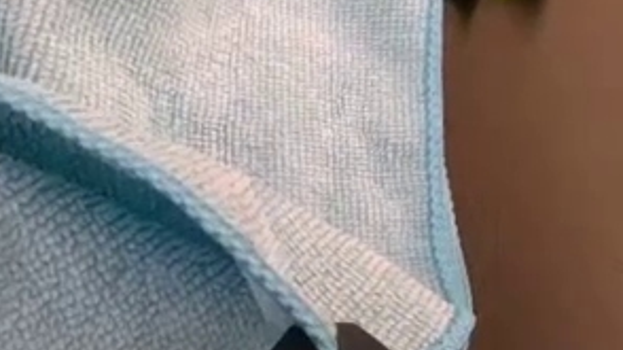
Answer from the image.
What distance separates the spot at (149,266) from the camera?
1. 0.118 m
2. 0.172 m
1
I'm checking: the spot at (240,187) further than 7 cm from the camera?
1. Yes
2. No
1
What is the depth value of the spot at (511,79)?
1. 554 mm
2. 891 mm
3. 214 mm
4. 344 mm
3
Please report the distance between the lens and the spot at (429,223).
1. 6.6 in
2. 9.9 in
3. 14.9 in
1
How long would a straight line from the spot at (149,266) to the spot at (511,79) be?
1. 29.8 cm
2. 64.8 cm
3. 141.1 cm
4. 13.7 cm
4
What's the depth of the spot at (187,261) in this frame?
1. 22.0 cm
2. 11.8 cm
2
